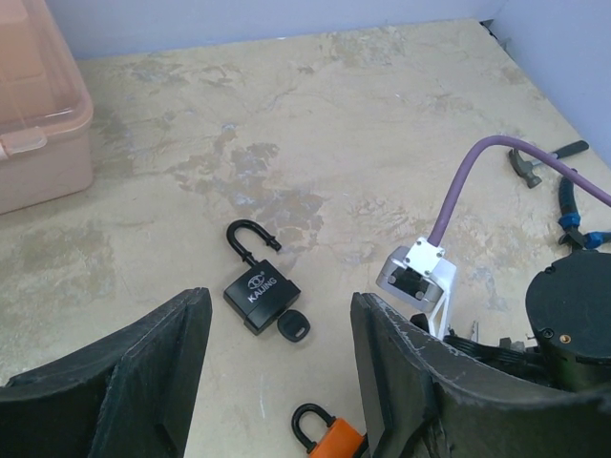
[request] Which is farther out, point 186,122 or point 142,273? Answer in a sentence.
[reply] In this photo, of point 186,122 and point 142,273, the more distant one is point 186,122.
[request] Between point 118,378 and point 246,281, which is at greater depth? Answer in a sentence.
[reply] Of point 118,378 and point 246,281, the one farther from the camera is point 246,281.
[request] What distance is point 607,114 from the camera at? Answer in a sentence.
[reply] In camera coordinates, point 607,114 has a depth of 26.3 inches.
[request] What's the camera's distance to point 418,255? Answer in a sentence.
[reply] Point 418,255 is at a depth of 10.1 inches.
